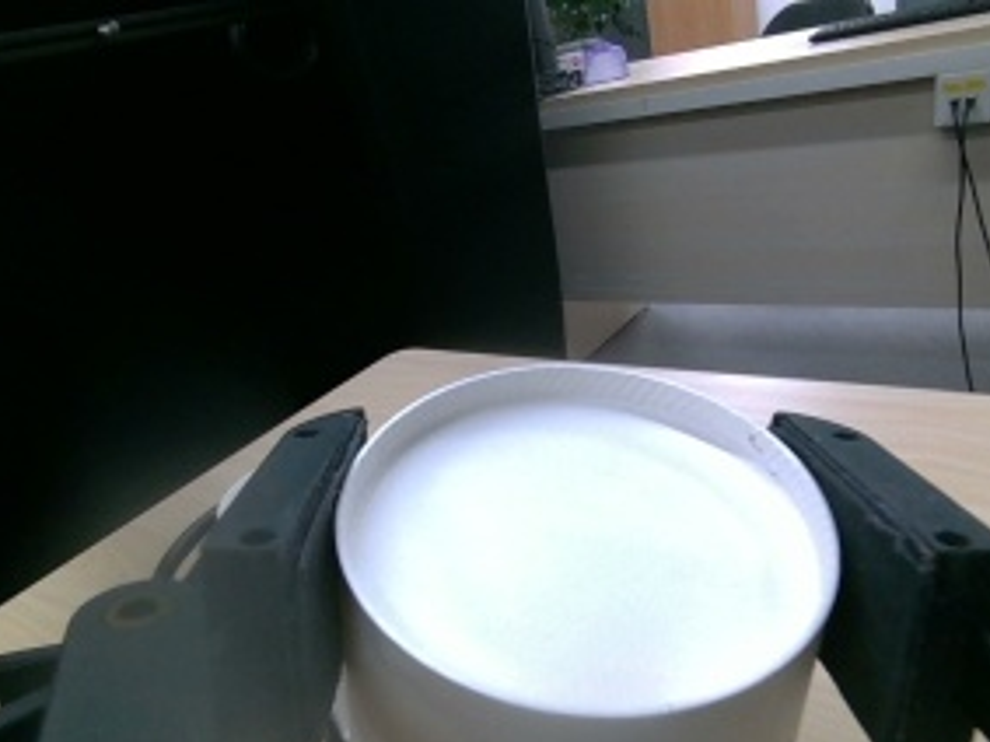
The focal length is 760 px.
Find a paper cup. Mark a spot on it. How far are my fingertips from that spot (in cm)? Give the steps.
Where the fingertips would meet: at (558, 463), depth ≈ 11.2 cm
Paper cup: at (589, 551), depth ≈ 8.2 cm
Forward = object depth - fingertip depth = 8.2 - 11.2 = -3.0 cm
Right of the fingertips ≈ 0.1 cm
Down from the fingertips ≈ 0.8 cm
Straight-line distance = √(forward² + right² + down²) = √((-3.0)² + 0.1² + 0.8²) = 3.1 cm
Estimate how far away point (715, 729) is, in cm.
6.5
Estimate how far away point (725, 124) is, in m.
1.477
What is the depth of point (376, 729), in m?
0.077
